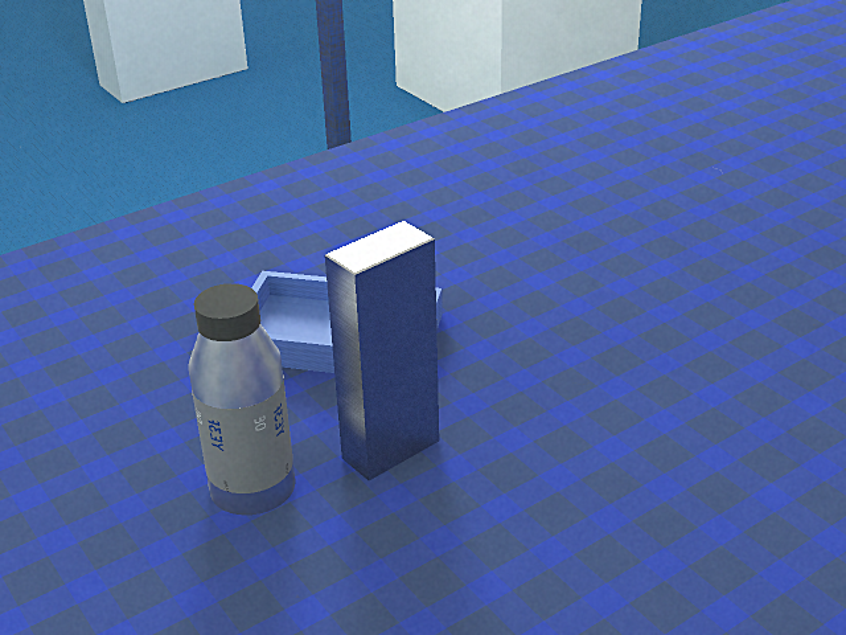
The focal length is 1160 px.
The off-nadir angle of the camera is 56°.
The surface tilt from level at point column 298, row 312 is 0°.
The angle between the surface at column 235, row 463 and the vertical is 0°.
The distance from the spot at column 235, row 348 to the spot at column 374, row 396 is 79 millimetres.
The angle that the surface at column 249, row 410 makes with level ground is 89°.
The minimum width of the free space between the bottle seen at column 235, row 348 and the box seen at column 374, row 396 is 27 millimetres.
